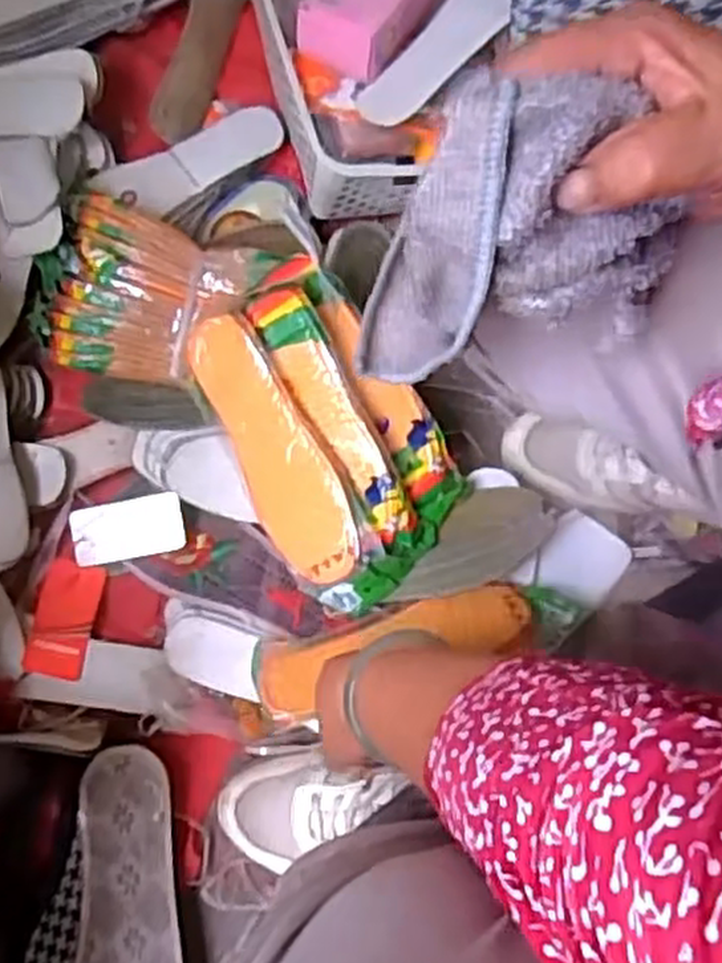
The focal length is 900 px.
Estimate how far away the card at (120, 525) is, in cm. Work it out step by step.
Edges: (71, 540), (184, 518)
Actual size: about 9.1 cm
Apparent size = sqrt((184 - 71)^2 + (540 - 518)^2) = 115 px
Depth = focal length * actual size / apparent size = 900 * 9.1 / 115 = 71.2 cm
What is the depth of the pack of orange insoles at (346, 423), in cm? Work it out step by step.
Edges: (210, 315), (408, 575)
Actual size: about 24.3 cm
Apparent size = sqrt((408 - 210)^2 + (575 - 315)^2) = 327 px
Depth = focal length * actual size / apparent size = 900 * 24.3 / 327 = 66.9 cm
